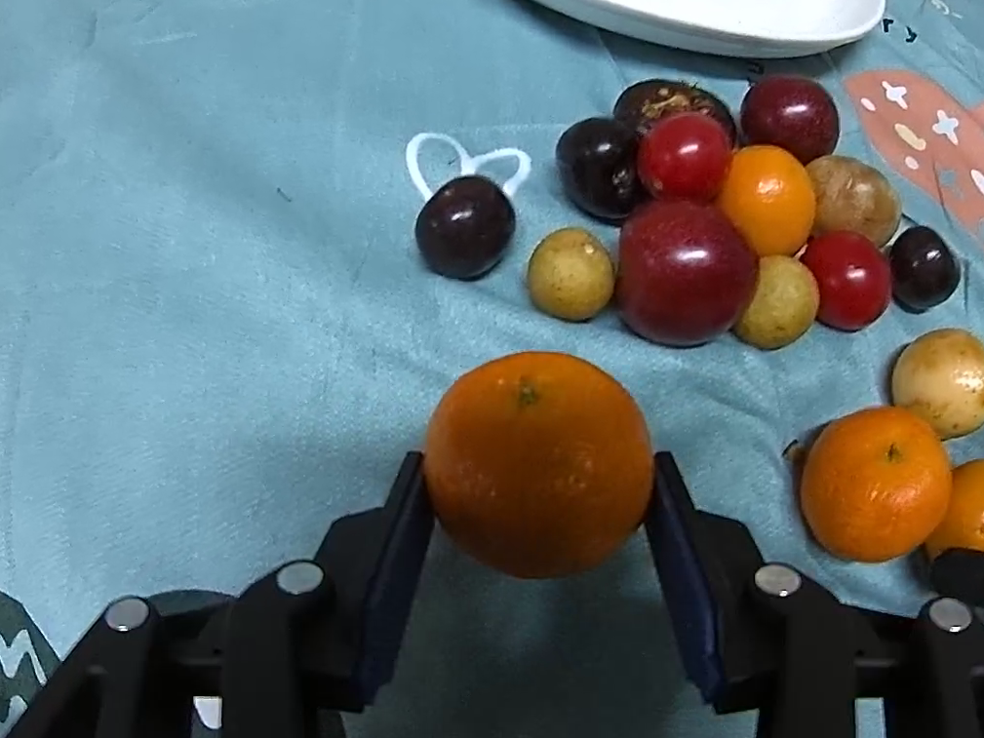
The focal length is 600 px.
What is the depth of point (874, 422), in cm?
14.3
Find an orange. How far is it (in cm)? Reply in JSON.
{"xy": [538, 463], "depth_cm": 9.8}
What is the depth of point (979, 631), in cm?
5.7
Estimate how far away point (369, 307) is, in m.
0.169
